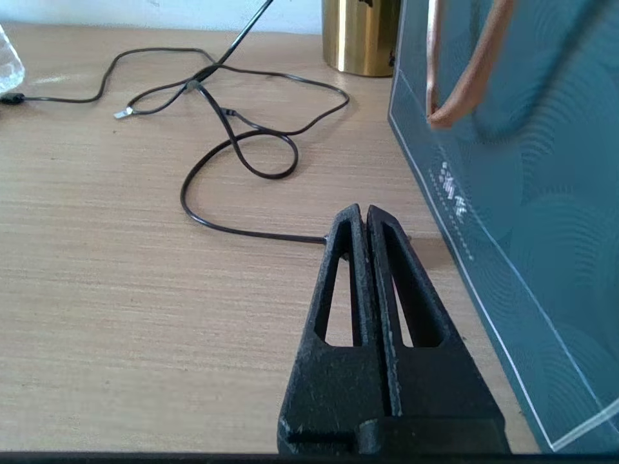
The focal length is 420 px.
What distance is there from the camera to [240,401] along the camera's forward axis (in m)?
0.209

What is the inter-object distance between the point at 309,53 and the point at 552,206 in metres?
0.399

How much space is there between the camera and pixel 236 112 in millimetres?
406

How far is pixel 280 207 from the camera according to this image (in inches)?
12.12

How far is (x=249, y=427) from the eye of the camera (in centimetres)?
20.0

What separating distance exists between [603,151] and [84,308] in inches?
10.71

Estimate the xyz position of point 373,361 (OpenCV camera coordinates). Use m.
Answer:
(0.012, 0.024, 0.075)

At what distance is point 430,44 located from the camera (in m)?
0.189

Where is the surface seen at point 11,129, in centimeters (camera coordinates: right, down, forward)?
(-28.1, -9.7, 40.3)

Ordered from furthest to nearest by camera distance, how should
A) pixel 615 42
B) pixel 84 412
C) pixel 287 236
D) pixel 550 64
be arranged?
1. pixel 287 236
2. pixel 84 412
3. pixel 550 64
4. pixel 615 42

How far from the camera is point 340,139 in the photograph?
1.195 ft

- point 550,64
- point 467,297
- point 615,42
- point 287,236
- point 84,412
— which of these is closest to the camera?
point 615,42

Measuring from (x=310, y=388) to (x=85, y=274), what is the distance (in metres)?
0.248

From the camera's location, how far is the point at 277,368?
0.722 ft

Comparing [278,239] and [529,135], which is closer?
[529,135]

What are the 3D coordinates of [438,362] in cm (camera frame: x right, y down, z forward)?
(2.4, 2.4, 7.5)

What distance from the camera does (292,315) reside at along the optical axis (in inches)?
9.59

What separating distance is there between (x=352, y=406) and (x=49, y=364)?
223 millimetres

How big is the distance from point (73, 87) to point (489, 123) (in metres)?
0.439

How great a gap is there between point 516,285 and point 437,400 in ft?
0.468

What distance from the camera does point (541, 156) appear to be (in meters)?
0.159

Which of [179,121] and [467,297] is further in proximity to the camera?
[179,121]

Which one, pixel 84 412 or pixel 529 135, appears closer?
pixel 529 135
